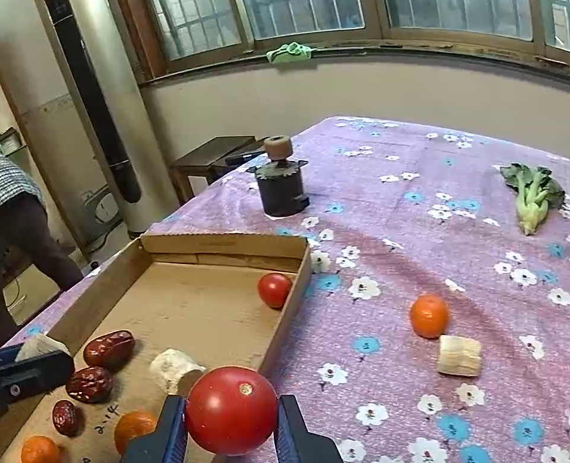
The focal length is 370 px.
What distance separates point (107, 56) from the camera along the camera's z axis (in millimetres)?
1619

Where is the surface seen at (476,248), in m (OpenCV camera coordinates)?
(0.202, 0.008, 0.350)

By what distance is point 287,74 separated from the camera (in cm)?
150.3

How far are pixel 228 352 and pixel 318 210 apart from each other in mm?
231

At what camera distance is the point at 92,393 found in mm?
237

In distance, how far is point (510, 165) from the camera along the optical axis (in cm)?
51.4

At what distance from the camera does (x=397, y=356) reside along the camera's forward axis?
25.6cm

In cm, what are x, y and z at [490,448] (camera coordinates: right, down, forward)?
(14.0, 12.6, 17.9)

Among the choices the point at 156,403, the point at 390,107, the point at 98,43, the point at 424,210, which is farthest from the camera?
the point at 98,43

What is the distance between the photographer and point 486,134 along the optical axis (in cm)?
114.9

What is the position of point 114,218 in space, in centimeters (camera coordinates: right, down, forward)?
(-110.3, -12.0, 223.8)

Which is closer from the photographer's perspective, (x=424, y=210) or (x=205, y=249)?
(x=205, y=249)

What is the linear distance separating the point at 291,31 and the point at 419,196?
4.860 feet

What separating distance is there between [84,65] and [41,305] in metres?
1.26

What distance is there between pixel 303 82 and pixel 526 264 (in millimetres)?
1345

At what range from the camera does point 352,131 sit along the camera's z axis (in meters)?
0.70

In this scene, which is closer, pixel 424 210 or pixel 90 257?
pixel 424 210

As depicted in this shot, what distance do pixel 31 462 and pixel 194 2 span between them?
2224mm

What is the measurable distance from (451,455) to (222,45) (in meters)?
2.08

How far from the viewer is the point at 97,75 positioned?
160.4 cm

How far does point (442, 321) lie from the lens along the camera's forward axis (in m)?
0.25

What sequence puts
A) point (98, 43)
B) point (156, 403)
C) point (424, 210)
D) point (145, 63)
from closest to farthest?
point (156, 403)
point (424, 210)
point (98, 43)
point (145, 63)

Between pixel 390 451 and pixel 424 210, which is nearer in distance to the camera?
pixel 390 451
